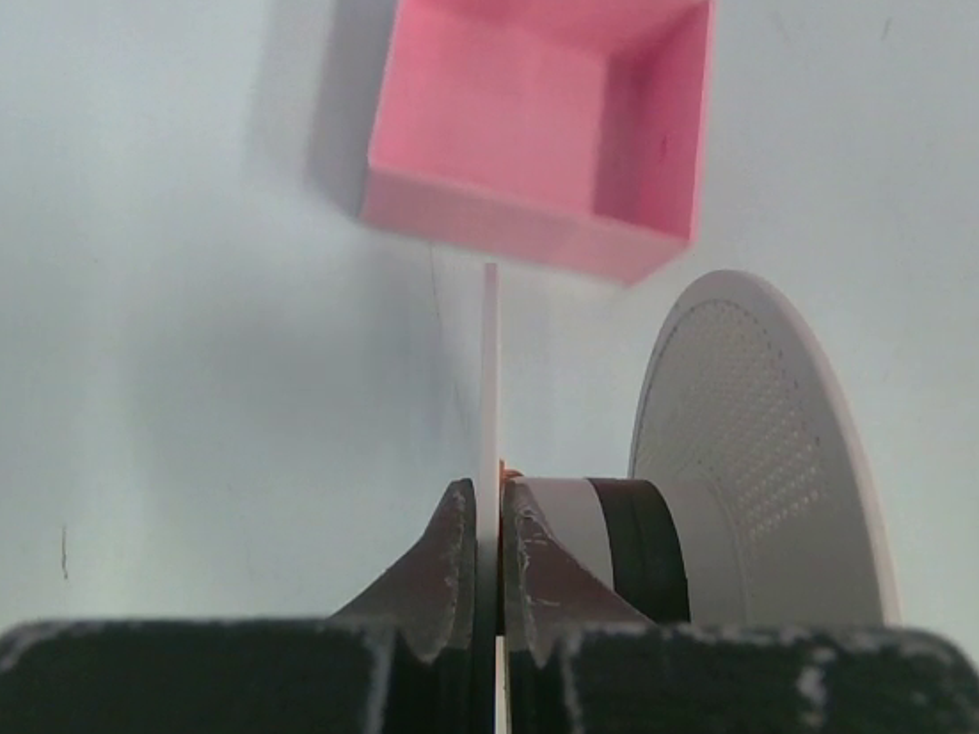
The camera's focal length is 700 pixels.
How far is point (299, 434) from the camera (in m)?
0.36
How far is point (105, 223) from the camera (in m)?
0.35
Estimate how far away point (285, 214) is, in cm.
37.7
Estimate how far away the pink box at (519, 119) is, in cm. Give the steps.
Real size ≈ 18.1 cm
Edge pixels: (379, 103), (700, 141)
Size in the image = √((700 - 379)² + (141 - 103)²) = 323 px
Depth = focal length · real size / size in the image = 700 · 18.1 / 323 = 39.2 cm
